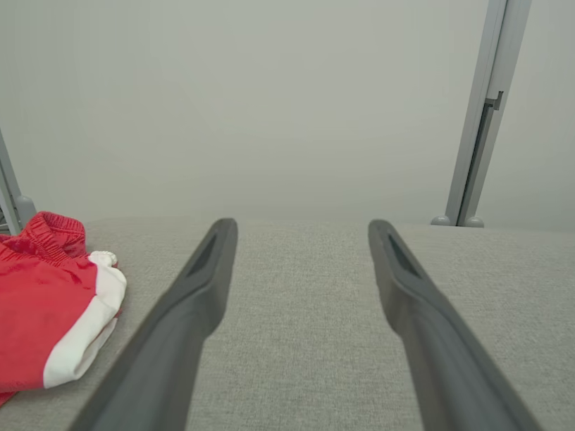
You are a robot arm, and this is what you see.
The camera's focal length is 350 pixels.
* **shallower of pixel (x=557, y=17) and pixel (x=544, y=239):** pixel (x=544, y=239)
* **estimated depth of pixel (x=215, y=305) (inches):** 3.2
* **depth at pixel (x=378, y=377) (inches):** 9.1
